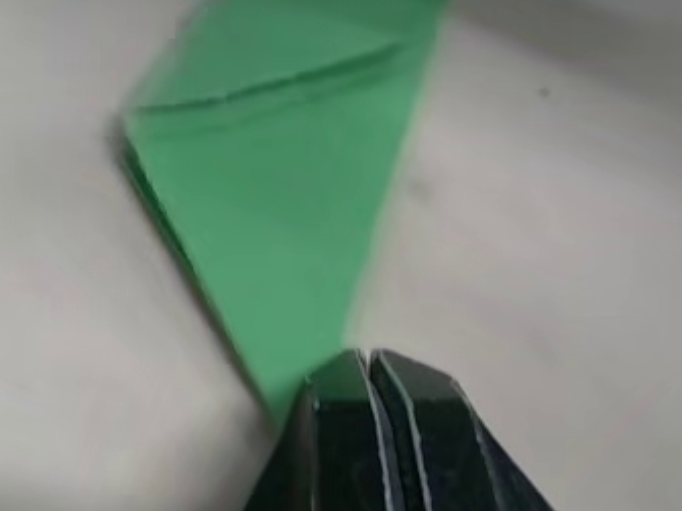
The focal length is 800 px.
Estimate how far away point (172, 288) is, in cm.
10.1
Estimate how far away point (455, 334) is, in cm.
10.5
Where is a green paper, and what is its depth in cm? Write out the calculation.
Position in the image: (267, 127)
Opposite edges: (146, 83), (396, 158)
Size in pixels = sqrt((396 - 146)^2 + (158 - 83)^2) = 261 px
Physical size ≈ 3.7 cm
Depth = focal length * physical size / size in pixels = 800 * 3.7 / 261 = 11.3 cm
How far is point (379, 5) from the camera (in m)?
0.127
